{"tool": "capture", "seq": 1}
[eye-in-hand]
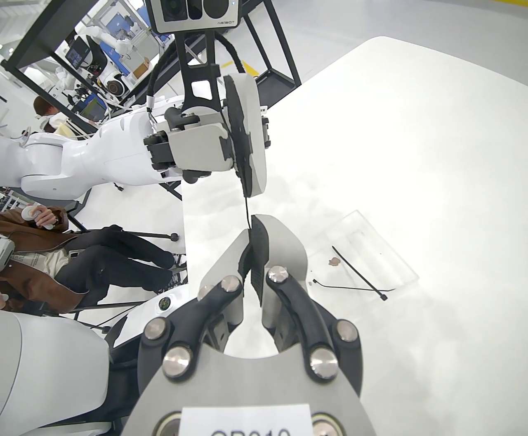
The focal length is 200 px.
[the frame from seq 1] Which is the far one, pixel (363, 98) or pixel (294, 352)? pixel (363, 98)
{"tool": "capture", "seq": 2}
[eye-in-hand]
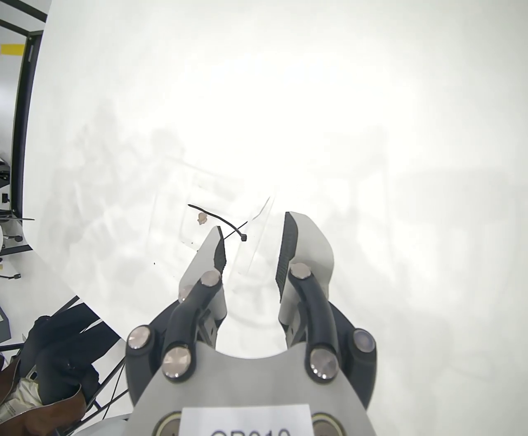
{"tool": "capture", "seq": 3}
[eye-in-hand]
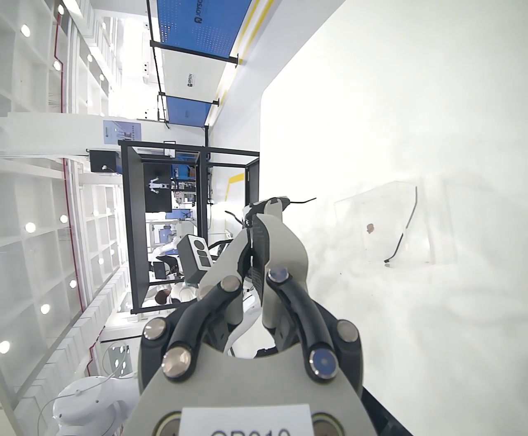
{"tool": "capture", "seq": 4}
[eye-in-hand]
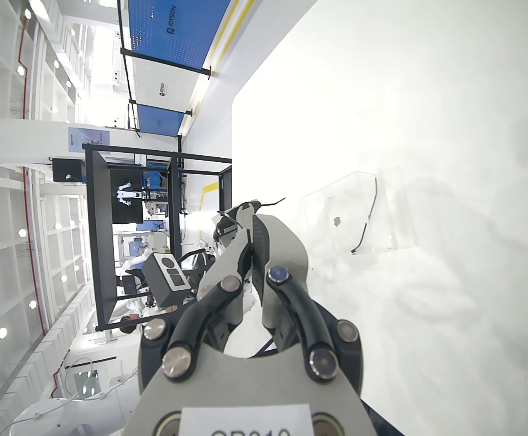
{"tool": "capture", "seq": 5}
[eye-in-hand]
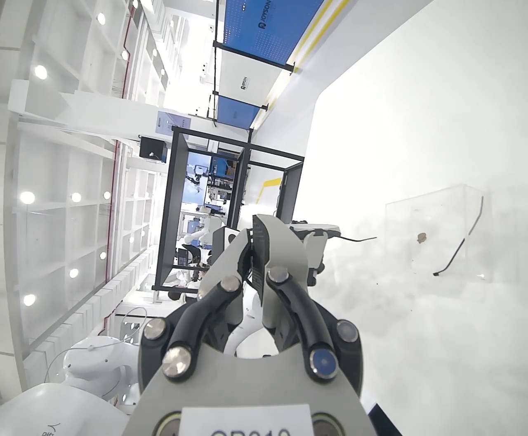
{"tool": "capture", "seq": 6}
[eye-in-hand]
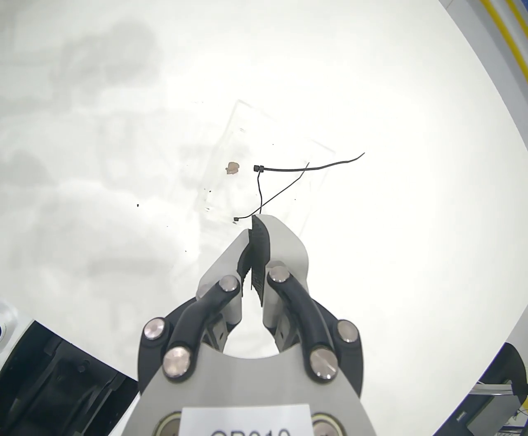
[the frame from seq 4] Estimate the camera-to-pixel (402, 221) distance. 214 mm
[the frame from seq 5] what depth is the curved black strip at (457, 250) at 208 mm
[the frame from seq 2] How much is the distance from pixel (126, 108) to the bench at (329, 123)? 233 mm
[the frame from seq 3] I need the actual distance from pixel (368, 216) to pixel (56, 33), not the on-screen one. 5175 mm
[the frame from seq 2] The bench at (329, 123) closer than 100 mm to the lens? no
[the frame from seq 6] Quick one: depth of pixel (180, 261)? 201 mm
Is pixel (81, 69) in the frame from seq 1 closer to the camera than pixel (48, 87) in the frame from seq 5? yes
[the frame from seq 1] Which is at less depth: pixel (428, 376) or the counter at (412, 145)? pixel (428, 376)
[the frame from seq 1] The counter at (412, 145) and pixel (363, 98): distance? 146 mm
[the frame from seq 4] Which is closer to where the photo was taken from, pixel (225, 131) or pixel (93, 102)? pixel (225, 131)
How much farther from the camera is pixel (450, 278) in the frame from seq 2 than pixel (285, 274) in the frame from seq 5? 57 mm
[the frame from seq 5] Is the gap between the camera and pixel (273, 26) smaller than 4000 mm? yes
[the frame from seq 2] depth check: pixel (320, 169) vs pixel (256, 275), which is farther pixel (256, 275)
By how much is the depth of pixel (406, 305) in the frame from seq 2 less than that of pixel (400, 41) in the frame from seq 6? 72 mm
